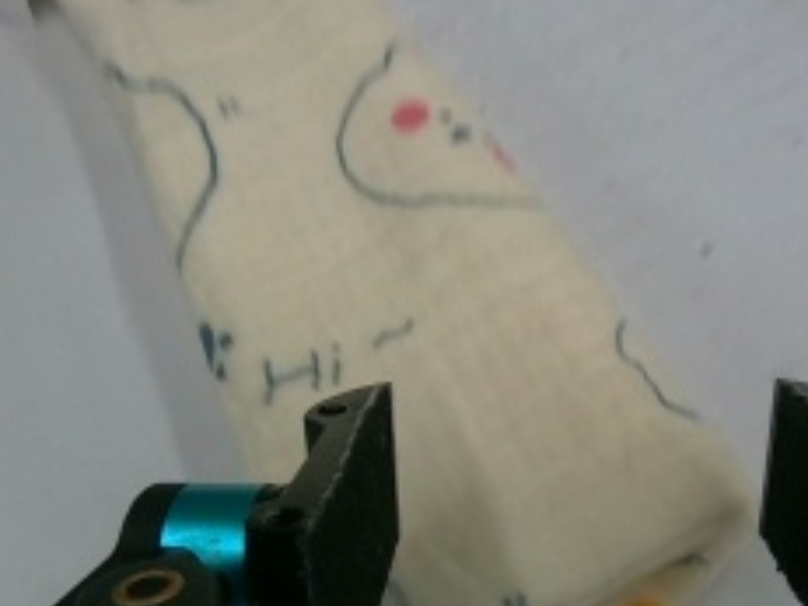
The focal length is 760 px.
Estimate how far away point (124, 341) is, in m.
0.164
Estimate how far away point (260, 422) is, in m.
0.134
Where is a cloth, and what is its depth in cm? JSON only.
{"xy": [376, 264], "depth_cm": 14.3}
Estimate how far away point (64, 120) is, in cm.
20.4
